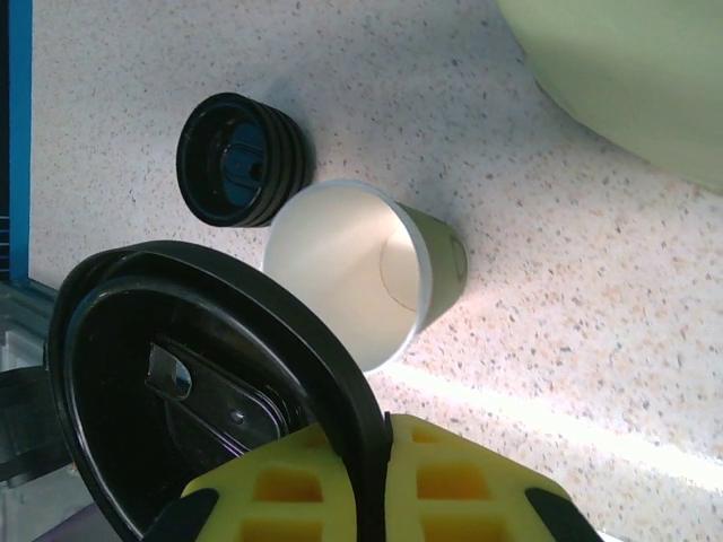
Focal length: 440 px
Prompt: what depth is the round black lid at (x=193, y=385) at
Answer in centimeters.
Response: The round black lid at (x=193, y=385) sits about 10.7 cm away.

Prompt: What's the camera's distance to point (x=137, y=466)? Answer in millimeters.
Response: 115 mm from the camera.

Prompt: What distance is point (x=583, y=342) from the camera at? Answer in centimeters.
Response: 24.9 cm, roughly.

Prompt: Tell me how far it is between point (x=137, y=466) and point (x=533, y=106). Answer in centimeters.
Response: About 25.5 cm, straight-line.

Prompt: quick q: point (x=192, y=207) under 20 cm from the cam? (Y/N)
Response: N

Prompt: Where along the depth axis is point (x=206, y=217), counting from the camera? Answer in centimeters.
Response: 30.9 cm.

